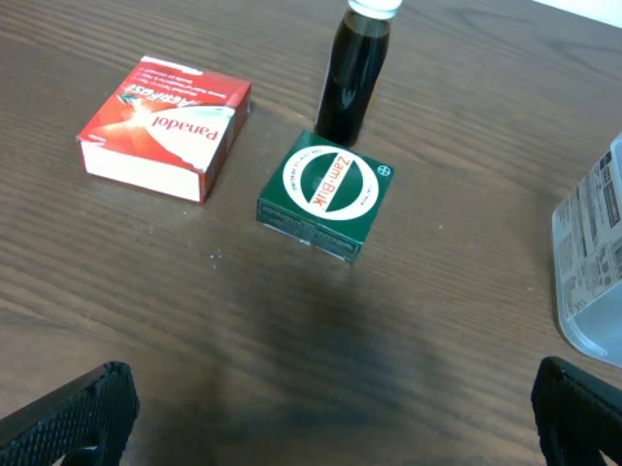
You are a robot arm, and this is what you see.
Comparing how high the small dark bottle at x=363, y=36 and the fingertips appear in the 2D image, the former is higher.
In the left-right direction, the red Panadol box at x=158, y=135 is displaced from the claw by 9.2 centimeters left.
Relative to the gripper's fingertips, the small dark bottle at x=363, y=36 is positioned 2.2 centimeters right, 6.8 centimeters up and 18.7 centimeters forward.
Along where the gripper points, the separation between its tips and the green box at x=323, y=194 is 15.1 centimeters.
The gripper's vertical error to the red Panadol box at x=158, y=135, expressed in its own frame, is 1.9 centimeters up.
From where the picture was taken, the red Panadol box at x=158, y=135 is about 23.4 centimeters away.
